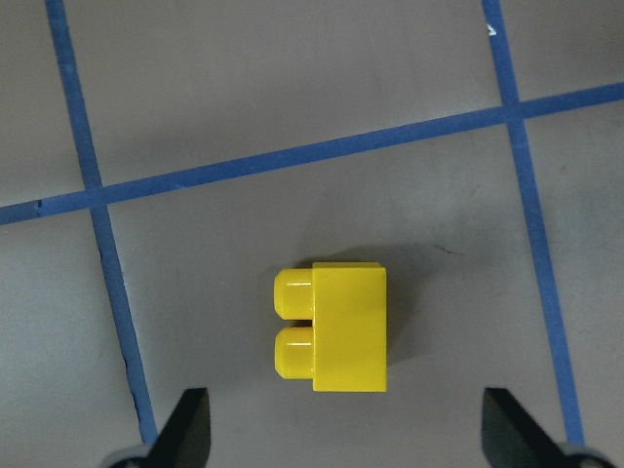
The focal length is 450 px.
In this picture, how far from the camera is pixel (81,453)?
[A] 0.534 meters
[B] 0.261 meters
[B]
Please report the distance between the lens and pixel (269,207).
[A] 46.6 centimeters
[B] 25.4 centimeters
[B]
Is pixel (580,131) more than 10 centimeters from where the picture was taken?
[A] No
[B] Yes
[B]
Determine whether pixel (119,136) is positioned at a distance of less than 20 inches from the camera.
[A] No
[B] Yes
[B]
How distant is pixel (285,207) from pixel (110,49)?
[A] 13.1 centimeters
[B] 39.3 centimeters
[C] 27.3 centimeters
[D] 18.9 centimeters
[A]
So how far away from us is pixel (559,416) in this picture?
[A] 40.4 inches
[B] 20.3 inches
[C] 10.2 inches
[C]
